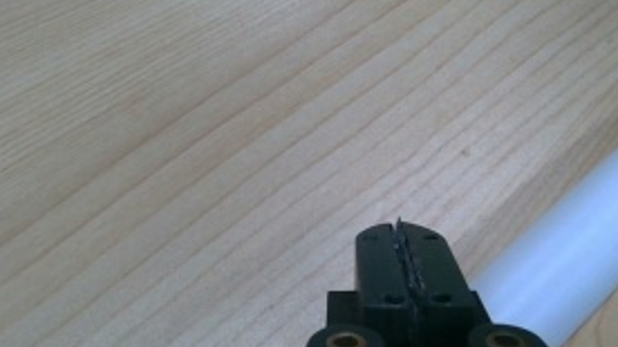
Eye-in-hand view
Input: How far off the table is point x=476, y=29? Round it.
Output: Its height is 0 centimeters.
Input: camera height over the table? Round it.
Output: It's 13 centimeters up.
